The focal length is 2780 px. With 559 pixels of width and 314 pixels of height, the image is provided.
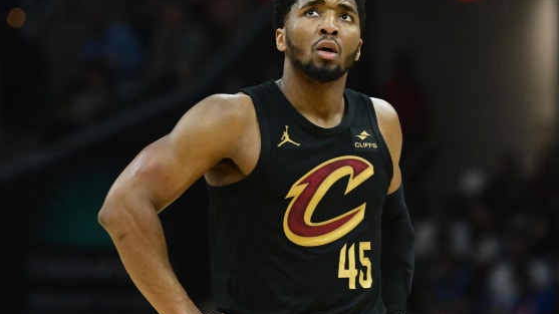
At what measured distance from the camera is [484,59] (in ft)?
112

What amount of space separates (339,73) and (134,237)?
1095 millimetres

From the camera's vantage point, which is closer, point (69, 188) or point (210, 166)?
point (210, 166)

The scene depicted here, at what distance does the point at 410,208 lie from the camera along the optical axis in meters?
31.7

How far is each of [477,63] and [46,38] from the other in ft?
18.2

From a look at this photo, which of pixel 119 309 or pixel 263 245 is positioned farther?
pixel 119 309

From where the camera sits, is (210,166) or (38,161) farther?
(38,161)

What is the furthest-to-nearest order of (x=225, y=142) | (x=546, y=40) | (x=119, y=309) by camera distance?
(x=546, y=40), (x=119, y=309), (x=225, y=142)

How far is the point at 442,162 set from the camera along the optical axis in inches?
1296

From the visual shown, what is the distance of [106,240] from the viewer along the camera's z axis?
28.4 m

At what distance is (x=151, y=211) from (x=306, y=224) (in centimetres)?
63

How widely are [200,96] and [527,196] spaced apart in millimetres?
3563

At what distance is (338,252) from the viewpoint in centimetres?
974

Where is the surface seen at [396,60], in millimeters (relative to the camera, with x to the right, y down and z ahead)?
(1307, -1073, 30929)

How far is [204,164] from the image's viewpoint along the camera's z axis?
9.53m

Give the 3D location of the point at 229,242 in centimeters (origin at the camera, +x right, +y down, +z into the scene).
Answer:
(-18, 30, 976)

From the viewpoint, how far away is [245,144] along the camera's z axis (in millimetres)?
9618

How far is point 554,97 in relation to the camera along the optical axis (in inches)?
1333

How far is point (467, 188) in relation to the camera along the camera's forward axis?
30.3 metres

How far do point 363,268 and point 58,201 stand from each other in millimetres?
19308

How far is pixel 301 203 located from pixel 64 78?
21.5 m

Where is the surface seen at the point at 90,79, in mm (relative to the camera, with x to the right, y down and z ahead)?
(-1994, -817, 29384)

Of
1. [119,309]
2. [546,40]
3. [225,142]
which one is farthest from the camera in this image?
[546,40]
